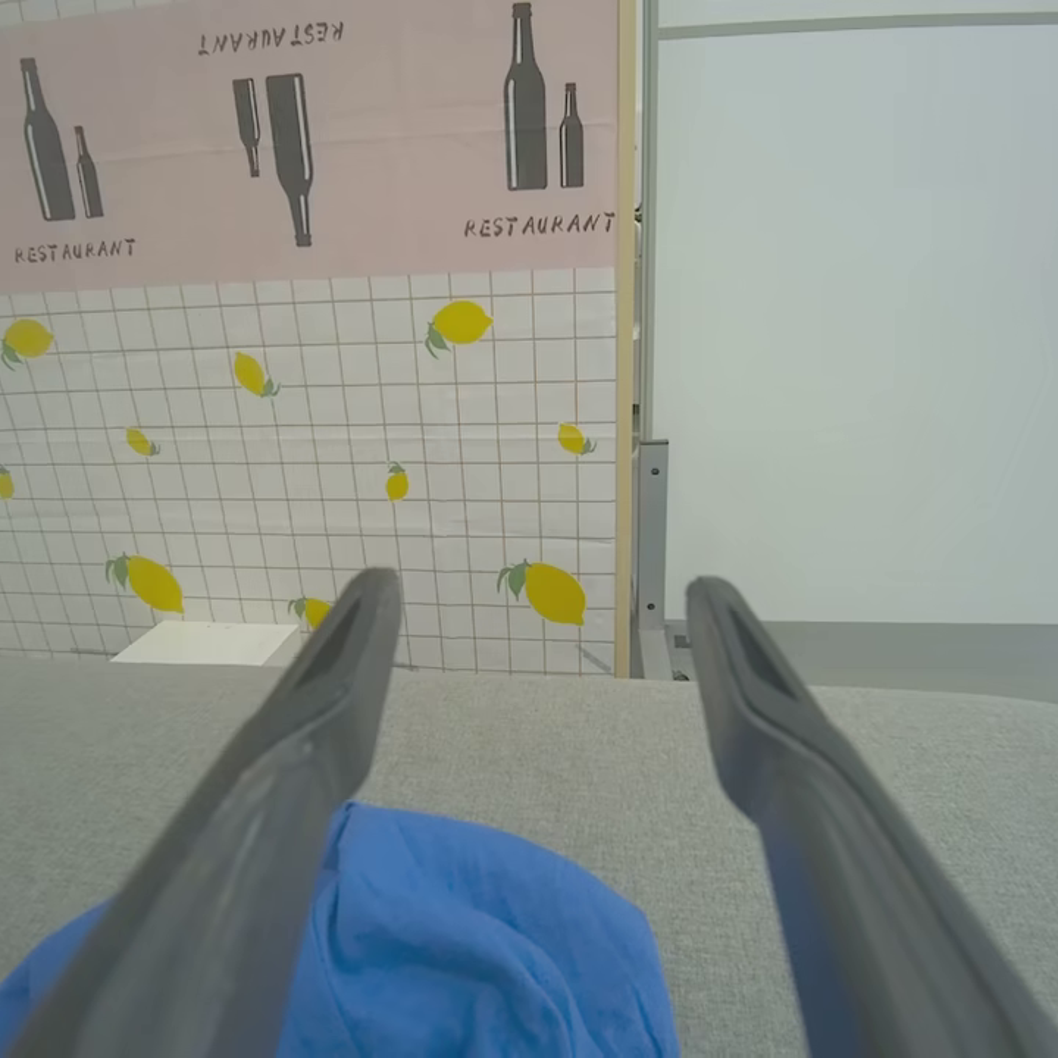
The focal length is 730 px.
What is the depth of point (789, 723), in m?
0.080
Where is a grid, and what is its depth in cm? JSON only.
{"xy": [253, 509], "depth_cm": 101.1}
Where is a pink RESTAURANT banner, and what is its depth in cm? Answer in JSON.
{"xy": [246, 137], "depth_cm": 85.5}
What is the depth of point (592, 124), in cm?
80.3
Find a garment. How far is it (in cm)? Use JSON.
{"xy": [481, 952], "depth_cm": 20.2}
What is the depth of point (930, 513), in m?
1.038
